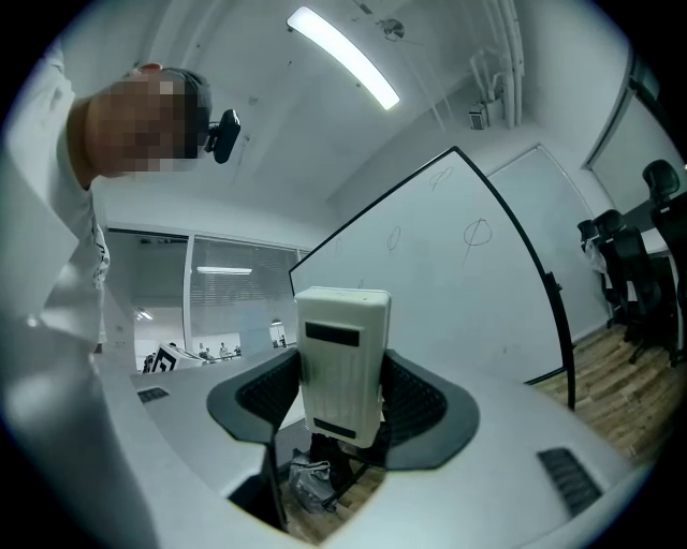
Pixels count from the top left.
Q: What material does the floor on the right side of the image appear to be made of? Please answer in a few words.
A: Wood or wood-look planks
Q: depth of the surface at (428,150)
A: 1.96 metres
Q: Straight-line distance, the whiteboard seen at (450,290) to the surface at (248,280)?
A: 1.75 metres
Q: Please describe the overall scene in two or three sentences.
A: This wide-angle view shows an office-like room in which a black gripper holds a white, box-shaped object with dark rectangular patches above a pale table. A framed board with hand-drawn marks stands behind it, and black office chairs are visible on the right. A person in a light-coloured top, with a device worn on the head, is on the left, and a bright lamp is fixed to the ceiling.
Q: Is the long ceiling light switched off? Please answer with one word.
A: No
